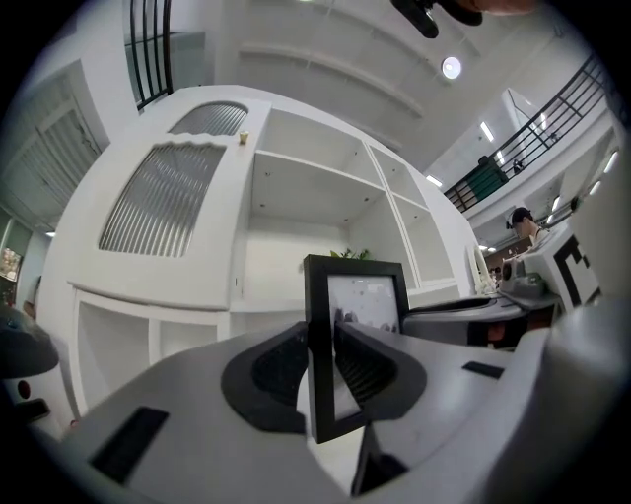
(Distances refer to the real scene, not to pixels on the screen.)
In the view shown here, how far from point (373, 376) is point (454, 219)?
1961mm

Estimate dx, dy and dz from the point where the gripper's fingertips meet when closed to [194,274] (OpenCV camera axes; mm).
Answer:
(-158, -25, 39)

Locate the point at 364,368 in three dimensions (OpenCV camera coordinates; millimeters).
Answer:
(26, 68, 71)

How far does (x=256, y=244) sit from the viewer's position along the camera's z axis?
17.55 inches

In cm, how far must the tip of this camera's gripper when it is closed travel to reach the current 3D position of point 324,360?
3.8

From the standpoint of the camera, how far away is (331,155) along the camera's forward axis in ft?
1.969

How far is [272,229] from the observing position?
485 mm

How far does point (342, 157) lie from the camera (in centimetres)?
61.5

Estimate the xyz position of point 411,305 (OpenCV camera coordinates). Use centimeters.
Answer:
(42.9, 25.3, 59.9)

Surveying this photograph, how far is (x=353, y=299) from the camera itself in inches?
5.11

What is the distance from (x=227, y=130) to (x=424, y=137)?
515.9 centimetres

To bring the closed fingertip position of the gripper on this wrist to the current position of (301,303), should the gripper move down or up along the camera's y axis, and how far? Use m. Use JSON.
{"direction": "down", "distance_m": 0.022}

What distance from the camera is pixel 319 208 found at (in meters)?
0.484

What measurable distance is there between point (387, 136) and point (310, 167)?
5164mm

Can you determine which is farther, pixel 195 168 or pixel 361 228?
pixel 361 228

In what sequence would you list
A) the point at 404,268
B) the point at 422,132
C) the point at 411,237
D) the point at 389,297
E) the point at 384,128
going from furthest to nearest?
the point at 384,128, the point at 422,132, the point at 411,237, the point at 404,268, the point at 389,297

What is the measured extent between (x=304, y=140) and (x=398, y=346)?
691 millimetres

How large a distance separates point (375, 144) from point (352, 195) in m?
1.322

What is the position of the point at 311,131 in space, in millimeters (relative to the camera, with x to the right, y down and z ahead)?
(-29, -472, 492)

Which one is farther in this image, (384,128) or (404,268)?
(384,128)

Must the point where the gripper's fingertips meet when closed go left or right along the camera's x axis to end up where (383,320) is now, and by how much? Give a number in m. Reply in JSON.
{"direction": "right", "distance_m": 0.051}

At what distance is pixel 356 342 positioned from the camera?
8.2 centimetres

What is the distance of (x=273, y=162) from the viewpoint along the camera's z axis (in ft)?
1.018

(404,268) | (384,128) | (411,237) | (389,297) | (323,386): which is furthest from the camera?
(384,128)

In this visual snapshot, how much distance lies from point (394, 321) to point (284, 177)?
0.380 m

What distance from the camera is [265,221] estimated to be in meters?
0.484

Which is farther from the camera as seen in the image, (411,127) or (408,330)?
(411,127)
